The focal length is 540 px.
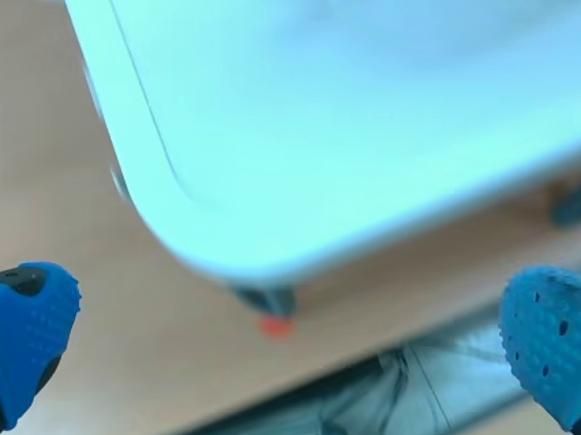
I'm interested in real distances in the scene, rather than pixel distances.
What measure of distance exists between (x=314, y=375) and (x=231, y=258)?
0.224 meters

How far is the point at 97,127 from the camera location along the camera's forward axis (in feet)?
1.661

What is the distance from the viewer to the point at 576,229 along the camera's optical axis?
0.434 metres

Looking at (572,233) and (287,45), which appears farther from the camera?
(572,233)

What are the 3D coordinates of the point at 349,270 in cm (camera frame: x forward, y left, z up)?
(43.8, -4.7, -4.4)

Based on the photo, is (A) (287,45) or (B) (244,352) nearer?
(A) (287,45)

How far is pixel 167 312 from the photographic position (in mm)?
439

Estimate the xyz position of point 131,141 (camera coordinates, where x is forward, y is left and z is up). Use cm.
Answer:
(24.3, 7.3, 3.5)

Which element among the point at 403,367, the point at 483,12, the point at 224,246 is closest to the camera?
the point at 224,246

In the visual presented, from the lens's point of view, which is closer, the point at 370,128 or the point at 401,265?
the point at 370,128

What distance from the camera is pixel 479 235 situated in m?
0.439

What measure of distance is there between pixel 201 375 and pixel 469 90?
0.295 metres

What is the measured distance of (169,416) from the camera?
412mm

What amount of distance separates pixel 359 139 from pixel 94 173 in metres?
0.329

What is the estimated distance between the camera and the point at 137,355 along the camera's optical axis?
0.429 meters

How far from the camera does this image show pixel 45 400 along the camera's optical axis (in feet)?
1.384

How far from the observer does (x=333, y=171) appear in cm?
23.2

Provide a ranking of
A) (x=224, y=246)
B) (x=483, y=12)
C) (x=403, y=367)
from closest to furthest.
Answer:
(x=224, y=246) < (x=483, y=12) < (x=403, y=367)

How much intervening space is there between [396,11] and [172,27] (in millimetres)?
105

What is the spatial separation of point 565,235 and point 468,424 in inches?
6.52

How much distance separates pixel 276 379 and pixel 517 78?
0.908 feet

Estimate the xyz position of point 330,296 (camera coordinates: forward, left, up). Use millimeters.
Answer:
(433, -32, -64)

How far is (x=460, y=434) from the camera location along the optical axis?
38.2 cm
